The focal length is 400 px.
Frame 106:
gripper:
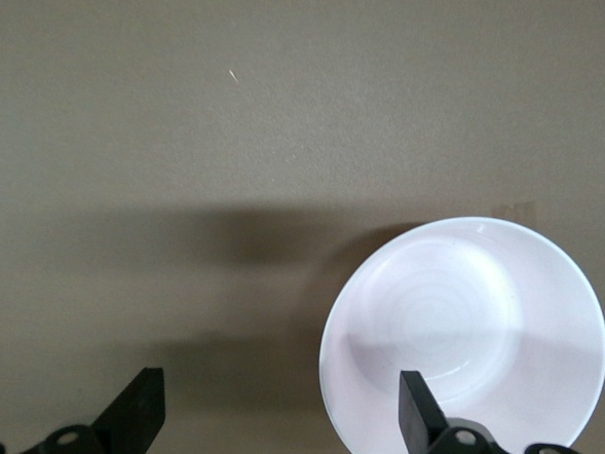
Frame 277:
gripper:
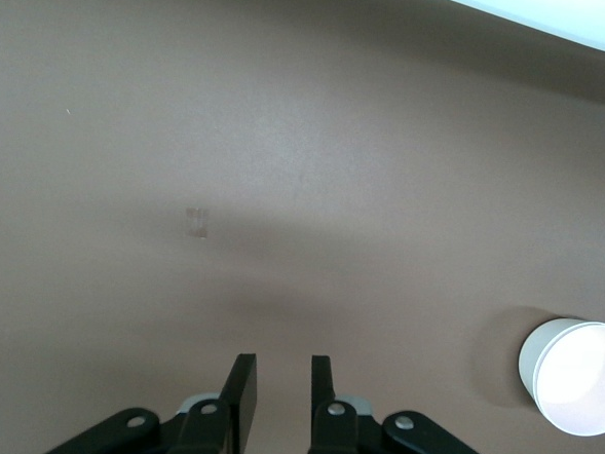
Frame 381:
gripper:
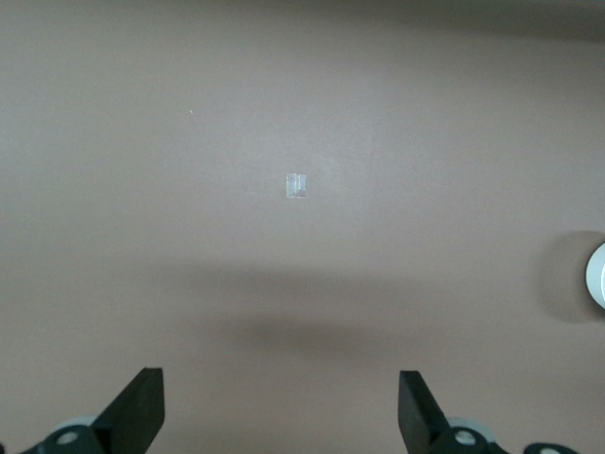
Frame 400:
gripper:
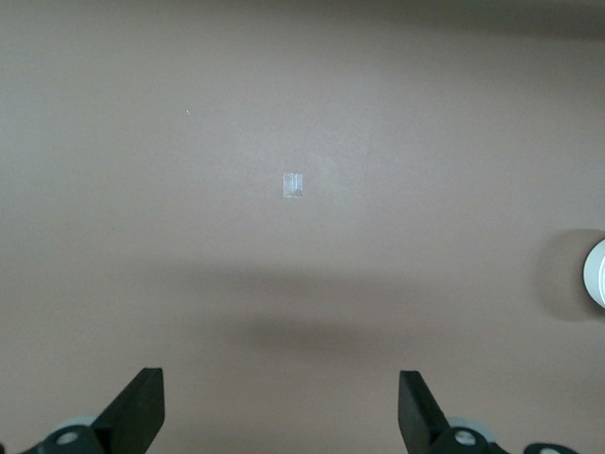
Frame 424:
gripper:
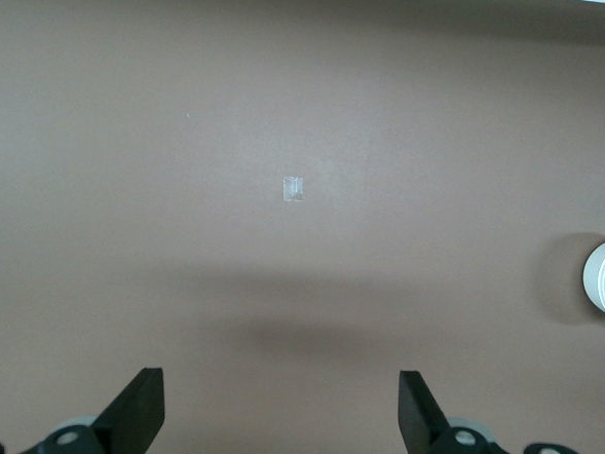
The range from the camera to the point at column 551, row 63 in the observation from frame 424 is 49.6 centimeters.
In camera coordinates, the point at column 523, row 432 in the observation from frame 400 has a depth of 51.4 centimeters.
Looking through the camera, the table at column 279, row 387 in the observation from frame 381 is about 51.6 centimeters away.
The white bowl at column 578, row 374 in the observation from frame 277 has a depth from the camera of 44.4 centimeters.
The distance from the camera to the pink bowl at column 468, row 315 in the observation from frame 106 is 20.4 centimeters.
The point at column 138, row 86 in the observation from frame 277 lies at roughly 38.9 centimeters from the camera.
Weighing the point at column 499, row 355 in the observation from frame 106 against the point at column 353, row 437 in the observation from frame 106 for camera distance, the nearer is the point at column 353, row 437 in the observation from frame 106.
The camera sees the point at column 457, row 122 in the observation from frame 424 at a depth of 50.0 centimeters.
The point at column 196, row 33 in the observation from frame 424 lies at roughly 50.0 centimeters from the camera.
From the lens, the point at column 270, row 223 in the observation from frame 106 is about 19.7 centimeters away.
